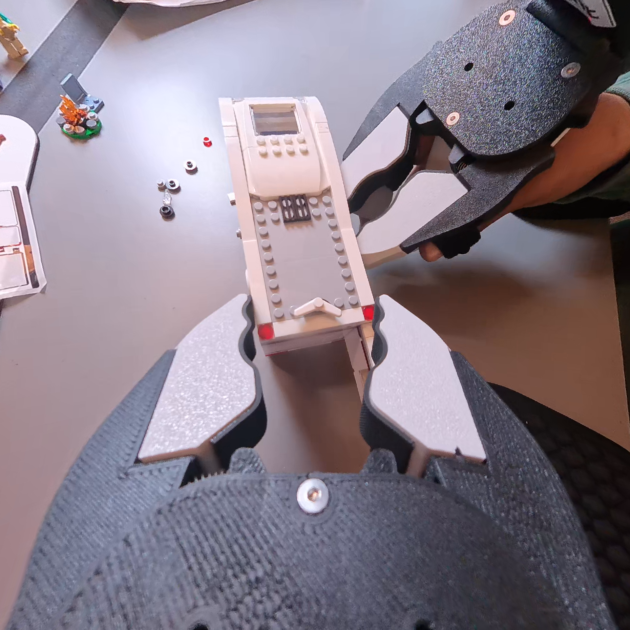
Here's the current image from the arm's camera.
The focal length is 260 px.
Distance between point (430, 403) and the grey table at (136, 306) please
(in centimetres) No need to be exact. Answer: about 22 centimetres
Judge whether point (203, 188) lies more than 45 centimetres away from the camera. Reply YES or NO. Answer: NO
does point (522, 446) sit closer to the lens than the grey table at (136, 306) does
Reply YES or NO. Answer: YES
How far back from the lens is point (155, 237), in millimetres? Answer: about 220 millimetres
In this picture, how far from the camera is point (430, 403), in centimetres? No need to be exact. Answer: about 7 centimetres
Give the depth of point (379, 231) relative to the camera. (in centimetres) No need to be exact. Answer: about 16 centimetres
